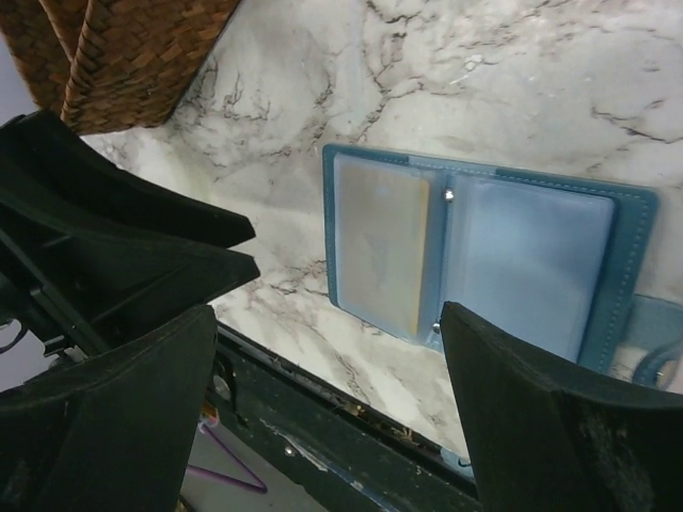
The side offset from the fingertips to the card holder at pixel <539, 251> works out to 8.4 centimeters to the right.
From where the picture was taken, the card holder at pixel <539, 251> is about 16.5 centimeters away.
